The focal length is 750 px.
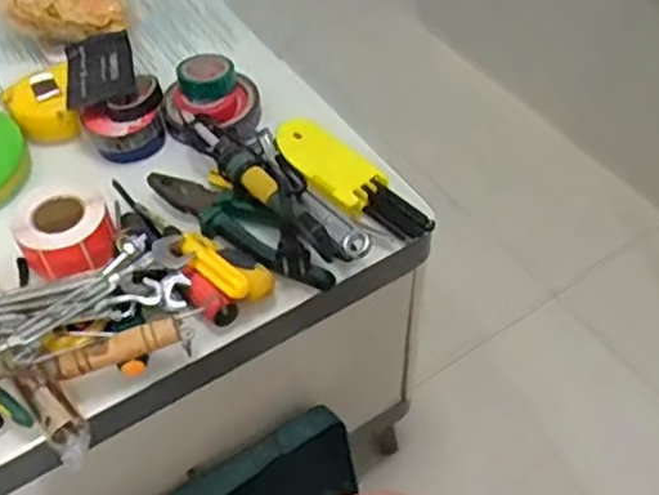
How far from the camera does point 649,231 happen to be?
4.070ft

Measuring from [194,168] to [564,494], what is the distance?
635mm

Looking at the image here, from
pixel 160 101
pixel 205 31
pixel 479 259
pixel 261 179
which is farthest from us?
pixel 479 259

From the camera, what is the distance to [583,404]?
3.318 feet

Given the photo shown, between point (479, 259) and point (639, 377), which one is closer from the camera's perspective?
point (639, 377)

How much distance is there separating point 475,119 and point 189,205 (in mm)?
935

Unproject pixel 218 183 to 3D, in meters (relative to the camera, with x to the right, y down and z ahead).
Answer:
(-0.097, -0.056, 0.658)

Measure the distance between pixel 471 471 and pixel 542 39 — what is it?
730 mm

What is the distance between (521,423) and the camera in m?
0.989

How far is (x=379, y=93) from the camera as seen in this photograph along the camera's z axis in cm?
176.7

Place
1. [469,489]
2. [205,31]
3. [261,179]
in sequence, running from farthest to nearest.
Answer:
[469,489]
[205,31]
[261,179]

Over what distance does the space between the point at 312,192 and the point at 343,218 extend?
0.040 meters

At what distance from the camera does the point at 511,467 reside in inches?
38.05

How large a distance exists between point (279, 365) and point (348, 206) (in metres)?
0.198

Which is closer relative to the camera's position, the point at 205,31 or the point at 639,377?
the point at 205,31

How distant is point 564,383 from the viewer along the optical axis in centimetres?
101.6

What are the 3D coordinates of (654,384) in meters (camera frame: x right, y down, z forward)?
(0.459, 0.193, 1.041)

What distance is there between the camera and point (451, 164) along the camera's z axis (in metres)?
1.536

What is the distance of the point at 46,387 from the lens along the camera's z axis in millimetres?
522

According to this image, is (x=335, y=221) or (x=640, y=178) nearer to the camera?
(x=335, y=221)

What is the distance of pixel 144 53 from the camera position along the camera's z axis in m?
0.800

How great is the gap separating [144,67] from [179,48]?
46mm

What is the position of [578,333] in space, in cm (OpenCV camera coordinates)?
(35.3, 12.1, 104.9)
